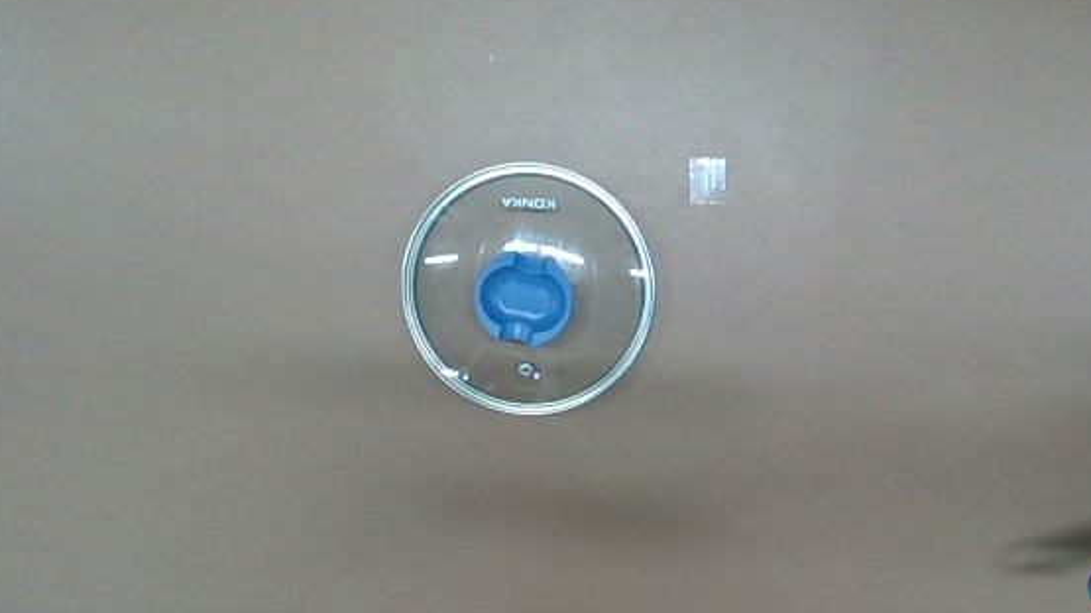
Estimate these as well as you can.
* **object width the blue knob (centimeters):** 5.9
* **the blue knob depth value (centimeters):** 47.5
